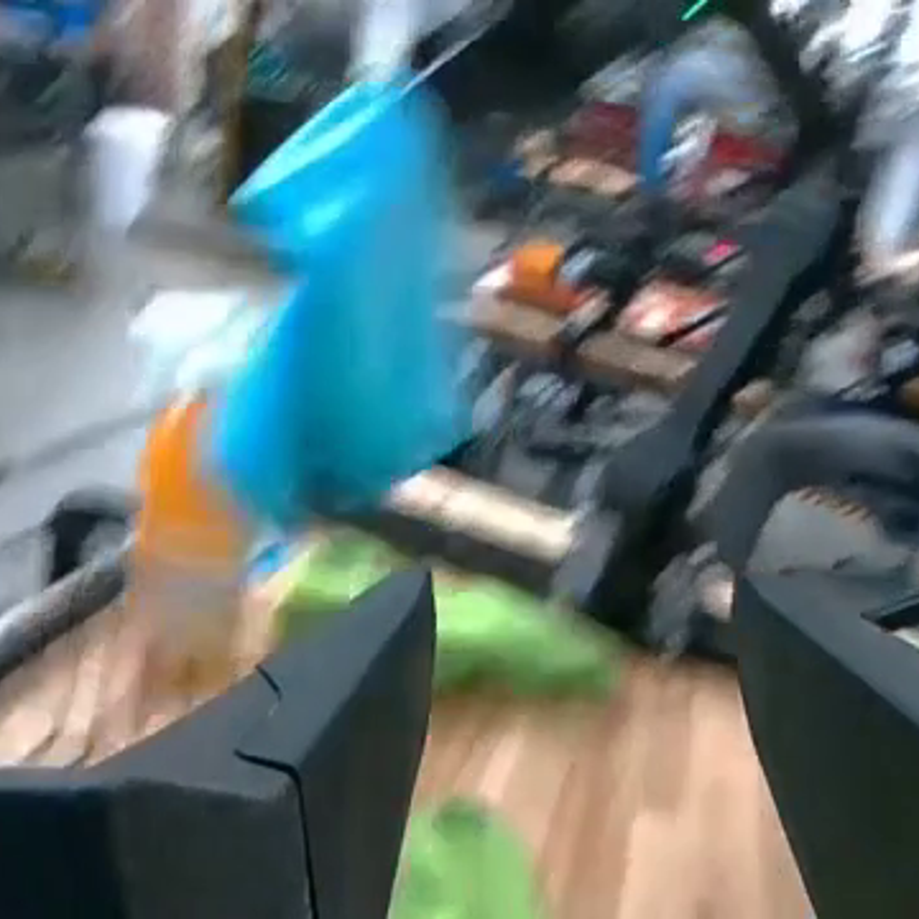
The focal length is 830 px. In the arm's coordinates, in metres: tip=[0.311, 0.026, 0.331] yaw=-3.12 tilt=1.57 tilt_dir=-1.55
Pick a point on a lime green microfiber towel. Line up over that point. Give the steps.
Lime green microfiber towel: pixel (465, 859)
Spot straight below the gripper: below the image
Gap right in the image ≈ 0.036 m
Gap up in the image ≈ 0.271 m
Image right, in the arm's axes = (cos(yaw), sin(yaw)) = (cos(-3.12), sin(-3.12)) = (-1.000, -0.022)
Image up, in the arm's axes = (-sin(yaw), cos(yaw)) = (0.022, -1.000)
Move = gap right · image right + gap up · image up = 0.036 · (-1.000, -0.022) + 0.271 · (0.022, -1.000) = (-0.030, -0.272) m
Goal = tip + move = (0.311, 0.026) + (-0.030, -0.272) = (0.281, -0.246) m
Length of the move = √((-0.030)² + (-0.272)²) = 0.274 m
Lined up to begin with (within 0.02 m)? 0.274 ≥ 0.02, so no
